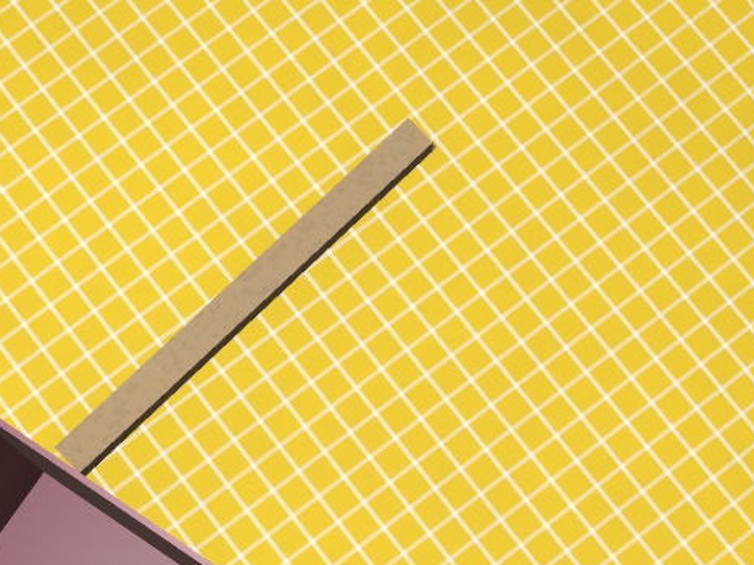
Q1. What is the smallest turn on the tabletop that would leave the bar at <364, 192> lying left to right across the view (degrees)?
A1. 44

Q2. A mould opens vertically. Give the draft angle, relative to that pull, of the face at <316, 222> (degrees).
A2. 90

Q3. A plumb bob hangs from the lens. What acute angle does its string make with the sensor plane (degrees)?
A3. 75

